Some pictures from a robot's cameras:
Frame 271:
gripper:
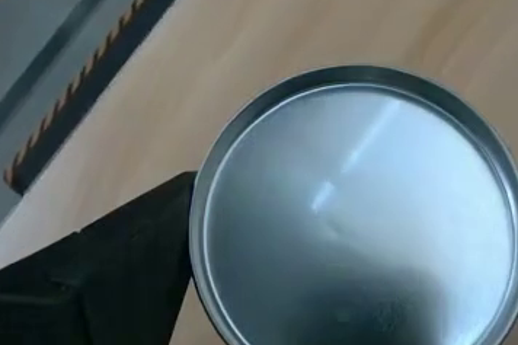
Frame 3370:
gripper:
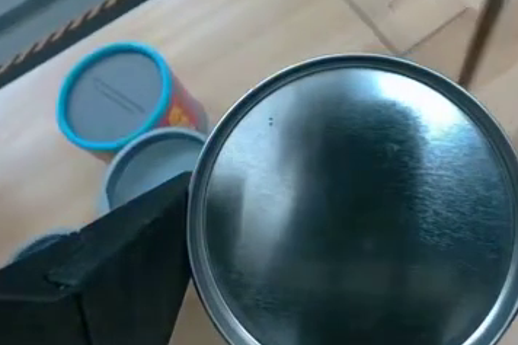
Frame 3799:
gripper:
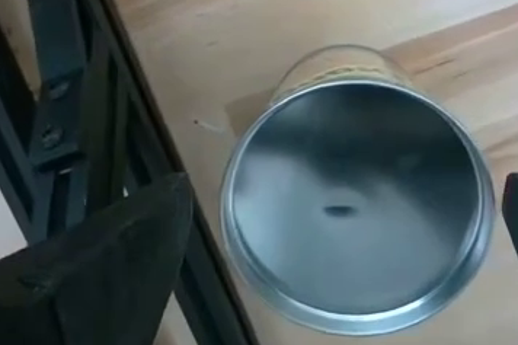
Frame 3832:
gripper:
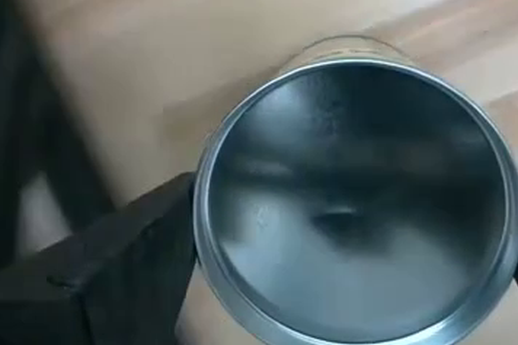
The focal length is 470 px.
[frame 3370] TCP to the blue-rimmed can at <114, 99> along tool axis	5 inches
